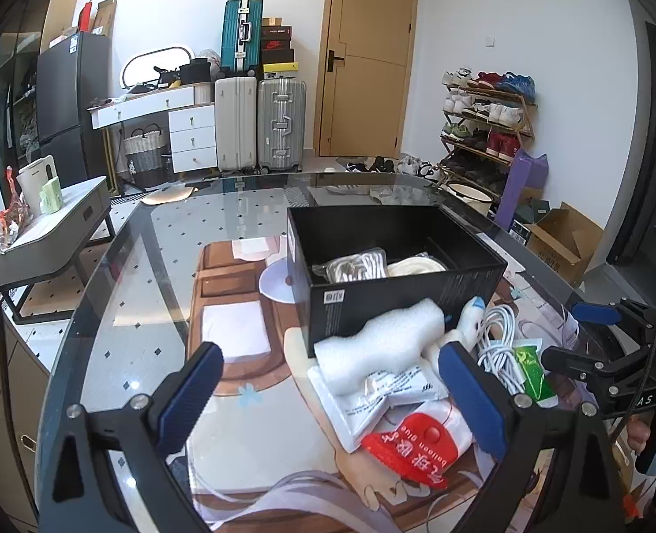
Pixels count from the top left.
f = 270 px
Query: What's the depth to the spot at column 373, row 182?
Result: approx. 24.2 inches
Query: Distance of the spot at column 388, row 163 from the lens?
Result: approx. 79.2 inches
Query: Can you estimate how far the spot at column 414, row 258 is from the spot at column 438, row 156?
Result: approx. 89.0 inches
